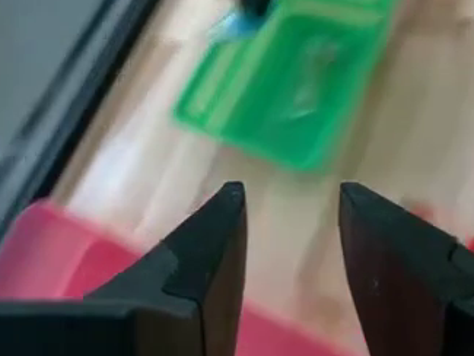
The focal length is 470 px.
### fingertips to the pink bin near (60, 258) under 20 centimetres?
nope

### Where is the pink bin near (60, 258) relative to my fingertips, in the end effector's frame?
left: 16.0 centimetres, down: 17.3 centimetres, forward: 21.2 centimetres

